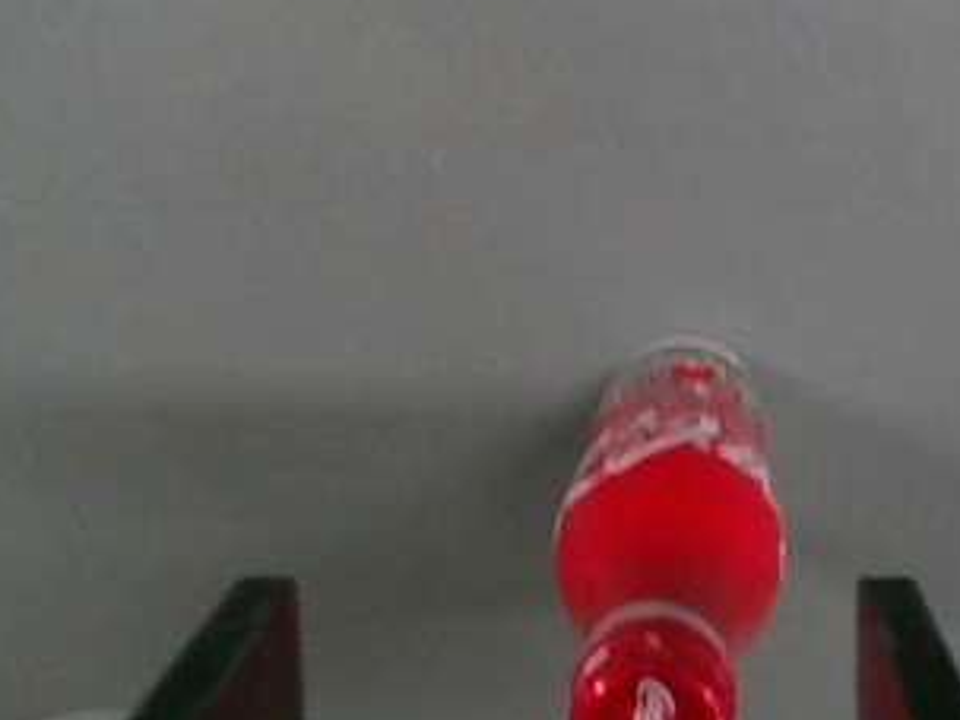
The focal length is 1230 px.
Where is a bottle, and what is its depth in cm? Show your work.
Position in the image: (670, 534)
Edge pixels: (559, 575), (780, 575)
Size in pixels = 780 − 559 = 221 px
Physical size ≈ 4.4 cm
Depth = focal length × physical size / size in pixels = 1230 × 4.4 / 221 = 24.5 cm
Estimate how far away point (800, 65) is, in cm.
36.8
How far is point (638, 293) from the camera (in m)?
0.377
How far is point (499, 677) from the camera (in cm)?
39.0
